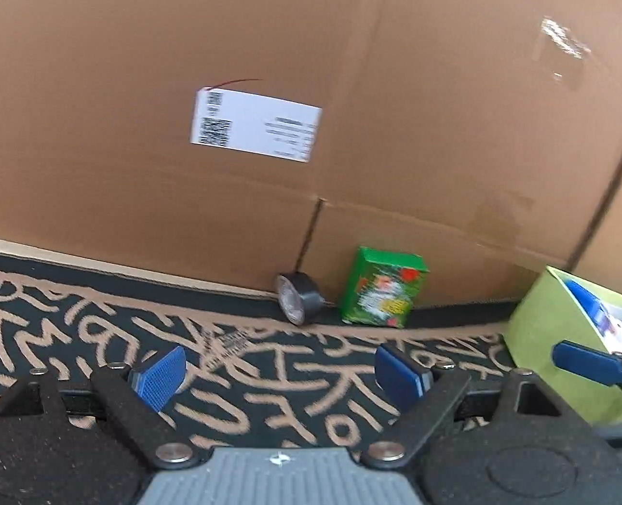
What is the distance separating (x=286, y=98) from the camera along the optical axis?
0.22 meters

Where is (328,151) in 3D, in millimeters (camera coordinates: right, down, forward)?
(13, -73, 250)

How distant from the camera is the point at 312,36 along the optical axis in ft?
0.66

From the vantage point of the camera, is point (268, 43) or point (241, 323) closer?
point (268, 43)

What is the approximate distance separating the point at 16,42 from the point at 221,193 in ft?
0.67

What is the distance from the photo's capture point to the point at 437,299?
1.178 feet

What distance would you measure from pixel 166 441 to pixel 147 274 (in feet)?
0.77

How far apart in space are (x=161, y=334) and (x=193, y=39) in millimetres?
194

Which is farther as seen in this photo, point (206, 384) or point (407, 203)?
point (407, 203)

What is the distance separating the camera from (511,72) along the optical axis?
232 mm

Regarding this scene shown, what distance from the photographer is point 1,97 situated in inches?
6.75

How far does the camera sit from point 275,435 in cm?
19.0

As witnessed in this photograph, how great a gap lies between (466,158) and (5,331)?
369mm

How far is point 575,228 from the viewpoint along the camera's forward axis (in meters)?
0.35

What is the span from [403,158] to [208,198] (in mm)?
151

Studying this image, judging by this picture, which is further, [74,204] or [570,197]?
[570,197]

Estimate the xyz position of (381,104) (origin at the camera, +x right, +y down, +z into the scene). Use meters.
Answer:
(0.051, -0.105, 0.236)

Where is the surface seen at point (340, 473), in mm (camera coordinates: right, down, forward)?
(6, 39, 54)

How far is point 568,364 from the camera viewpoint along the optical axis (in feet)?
0.65

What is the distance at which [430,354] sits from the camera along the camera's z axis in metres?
0.30

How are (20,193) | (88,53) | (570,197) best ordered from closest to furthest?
(88,53) → (20,193) → (570,197)

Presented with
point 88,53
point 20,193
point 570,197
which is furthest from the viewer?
point 570,197

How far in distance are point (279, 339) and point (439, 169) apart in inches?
7.26
